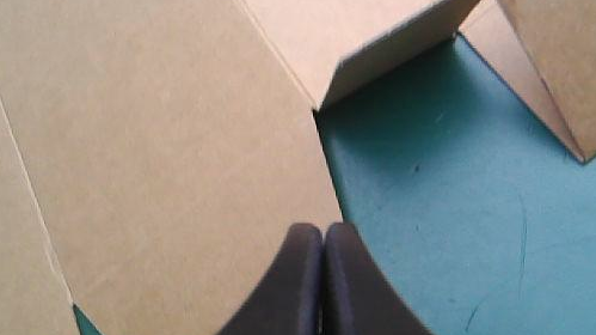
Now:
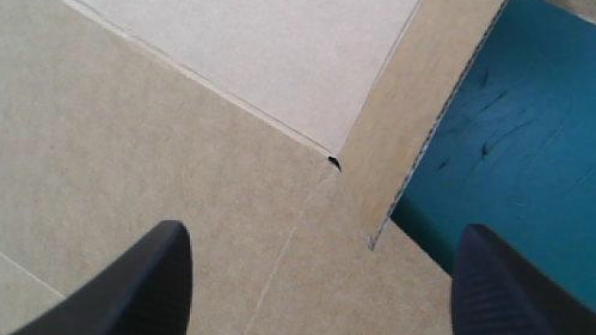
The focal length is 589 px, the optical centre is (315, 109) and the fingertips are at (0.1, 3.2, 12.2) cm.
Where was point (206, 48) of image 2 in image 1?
[274, 11]
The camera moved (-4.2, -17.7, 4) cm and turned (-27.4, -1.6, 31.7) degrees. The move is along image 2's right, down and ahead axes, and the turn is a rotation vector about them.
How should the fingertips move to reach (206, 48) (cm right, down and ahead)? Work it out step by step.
Match in image 1: (274, 11)
Lens distortion: small
Without the rotation = (274, 11) rotated by (27.4, 1.6, -31.7) degrees = (141, -270)
Shift in y = -270 - 48 = -318 px
Pixels from centre = -270 - 109 = -379 px
Depth = (focal length * move down - pixels from centre * move ahead) / shift = (589 * (-17.7) - (-379) * 4) / (-318) = (-10425.3 - (-1516)) / (-318) = -8909.3 / (-318) = 28.0 cm
Right of the camera = (x - centre x) * depth / focal length = (206 - 315) * 28.0 / 589 = -5.2 cm
Down from the camera = (y - centre y) * depth / focal length = (48 - 109) * 28.0 / 589 = -2.9 cm
From the fingertips = (right, down, depth) - fingertips = (-5.2, -2.9, 28.0) - (0.1, 3.2, 12.2) = (-5.3, -6.1, 15.8) cm
If I closed now, would that point be between the fingertips? no
